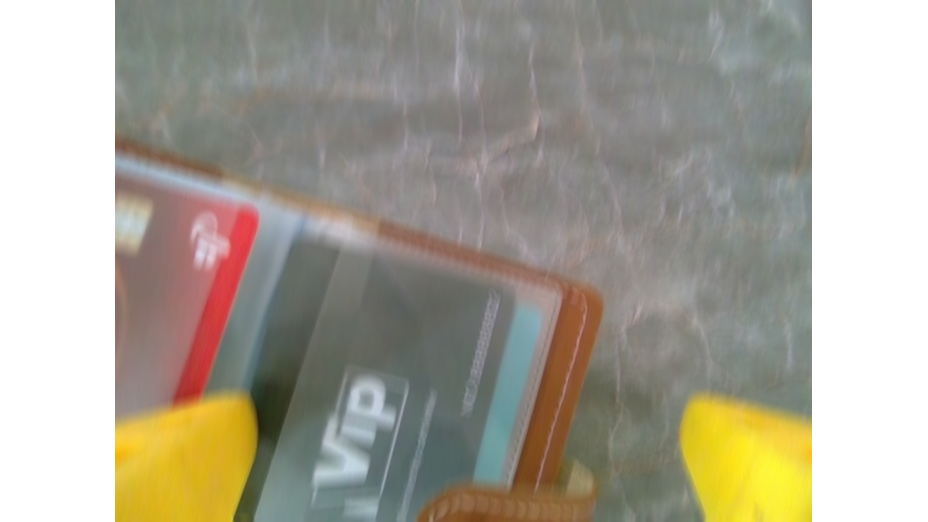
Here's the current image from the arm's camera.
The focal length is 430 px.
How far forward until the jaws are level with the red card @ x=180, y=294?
0.4 in
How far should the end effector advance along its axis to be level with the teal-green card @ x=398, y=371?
0.2 in
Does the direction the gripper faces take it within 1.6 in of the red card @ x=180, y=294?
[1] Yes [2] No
2
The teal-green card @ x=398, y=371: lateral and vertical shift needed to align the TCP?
Left 0.6 in; up 0.3 in
